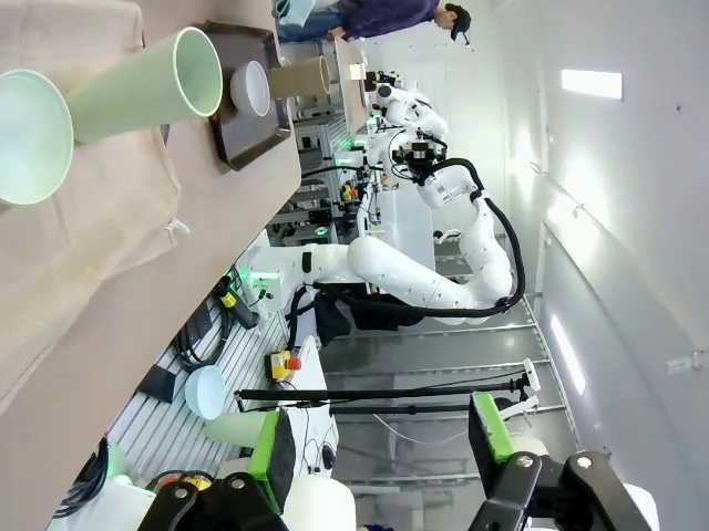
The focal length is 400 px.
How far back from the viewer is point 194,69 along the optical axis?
375mm

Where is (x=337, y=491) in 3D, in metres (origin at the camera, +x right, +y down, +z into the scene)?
(-0.014, 0.277, 0.459)

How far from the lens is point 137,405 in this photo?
0.70m

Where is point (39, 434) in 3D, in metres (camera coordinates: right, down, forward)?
(-0.324, 0.168, 0.308)

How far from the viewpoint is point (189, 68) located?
37.3 centimetres

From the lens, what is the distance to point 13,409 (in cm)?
27.8

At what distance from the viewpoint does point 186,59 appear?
0.36m

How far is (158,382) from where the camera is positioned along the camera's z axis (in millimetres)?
747

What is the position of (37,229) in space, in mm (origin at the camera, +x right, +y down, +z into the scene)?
(-319, -46, 324)

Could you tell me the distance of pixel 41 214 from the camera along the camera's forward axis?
12.97 inches

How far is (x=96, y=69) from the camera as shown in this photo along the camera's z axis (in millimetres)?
396

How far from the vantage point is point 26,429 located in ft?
0.95
